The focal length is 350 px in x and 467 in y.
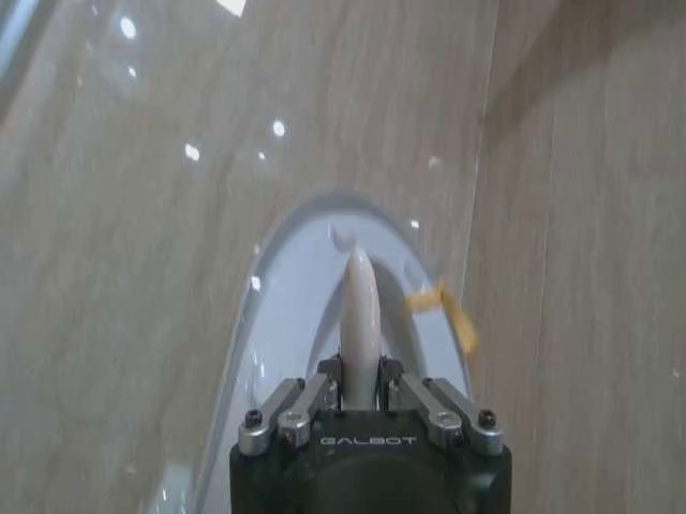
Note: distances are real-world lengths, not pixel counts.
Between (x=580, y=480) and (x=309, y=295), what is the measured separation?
23.08 inches

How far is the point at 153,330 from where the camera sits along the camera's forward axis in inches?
24.33

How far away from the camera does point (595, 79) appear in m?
0.826

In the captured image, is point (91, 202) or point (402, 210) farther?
point (402, 210)

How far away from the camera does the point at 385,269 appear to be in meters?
0.544

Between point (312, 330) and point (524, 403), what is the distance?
1.913 feet

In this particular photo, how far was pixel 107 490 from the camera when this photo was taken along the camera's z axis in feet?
1.777

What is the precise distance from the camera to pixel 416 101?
40.05 inches

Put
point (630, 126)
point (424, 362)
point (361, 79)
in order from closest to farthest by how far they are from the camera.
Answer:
point (424, 362) < point (630, 126) < point (361, 79)

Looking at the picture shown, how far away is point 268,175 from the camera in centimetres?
77.0

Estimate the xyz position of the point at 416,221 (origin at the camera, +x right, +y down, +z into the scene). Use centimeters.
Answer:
(20.1, -8.4, 95.0)

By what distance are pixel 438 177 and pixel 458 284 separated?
0.243m

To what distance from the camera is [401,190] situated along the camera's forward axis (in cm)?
94.2

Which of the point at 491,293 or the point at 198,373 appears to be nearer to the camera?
the point at 198,373

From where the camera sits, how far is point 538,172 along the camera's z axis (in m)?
0.905

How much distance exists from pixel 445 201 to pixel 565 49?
17.31 inches

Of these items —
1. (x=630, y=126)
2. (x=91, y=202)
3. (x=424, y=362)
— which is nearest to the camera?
(x=424, y=362)

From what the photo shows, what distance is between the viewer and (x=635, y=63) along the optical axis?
0.750m

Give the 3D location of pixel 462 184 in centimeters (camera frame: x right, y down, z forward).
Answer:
(37.0, -17.9, 106.7)

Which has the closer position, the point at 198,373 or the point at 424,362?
the point at 424,362

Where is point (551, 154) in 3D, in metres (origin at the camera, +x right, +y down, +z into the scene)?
(0.542, -0.209, 0.886)

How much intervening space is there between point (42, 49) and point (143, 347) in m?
0.431

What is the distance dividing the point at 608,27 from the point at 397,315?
0.794 metres
